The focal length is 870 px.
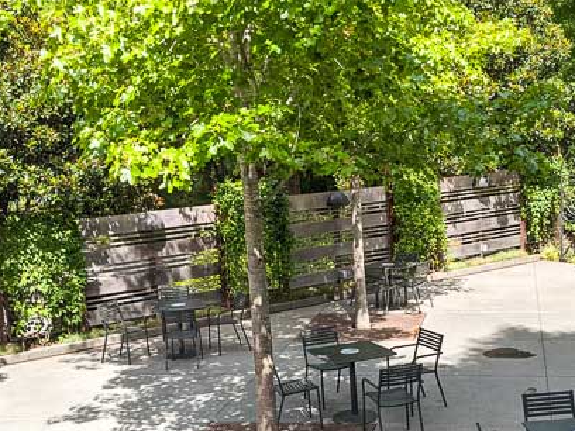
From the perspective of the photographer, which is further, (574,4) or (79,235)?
(574,4)

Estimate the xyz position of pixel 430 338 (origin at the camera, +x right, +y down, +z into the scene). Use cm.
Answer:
(183, 157, 1092)

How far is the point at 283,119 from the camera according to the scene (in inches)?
334

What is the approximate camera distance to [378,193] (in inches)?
739

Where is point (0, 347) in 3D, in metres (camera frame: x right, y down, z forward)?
(-4.69, 2.18, 14.56)

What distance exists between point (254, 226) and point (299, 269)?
8468 millimetres

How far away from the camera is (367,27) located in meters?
7.92

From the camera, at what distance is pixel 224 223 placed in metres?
16.4

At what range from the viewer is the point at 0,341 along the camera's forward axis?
14.6m

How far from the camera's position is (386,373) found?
9.18 metres

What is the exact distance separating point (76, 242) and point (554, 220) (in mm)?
11728

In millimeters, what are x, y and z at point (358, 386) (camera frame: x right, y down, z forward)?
(950, 2289, 11460)

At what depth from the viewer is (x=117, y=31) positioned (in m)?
7.29

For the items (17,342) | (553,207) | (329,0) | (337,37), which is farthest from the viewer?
(553,207)

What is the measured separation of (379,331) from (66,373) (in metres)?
4.97

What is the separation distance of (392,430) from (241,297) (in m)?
5.21

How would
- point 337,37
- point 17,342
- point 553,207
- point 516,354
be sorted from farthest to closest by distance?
point 553,207
point 17,342
point 516,354
point 337,37

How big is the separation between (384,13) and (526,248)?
46.8ft

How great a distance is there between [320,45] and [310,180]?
480 inches

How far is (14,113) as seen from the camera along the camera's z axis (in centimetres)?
1358

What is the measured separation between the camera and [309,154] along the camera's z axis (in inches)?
306

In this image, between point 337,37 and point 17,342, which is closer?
point 337,37

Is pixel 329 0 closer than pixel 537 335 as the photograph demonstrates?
Yes
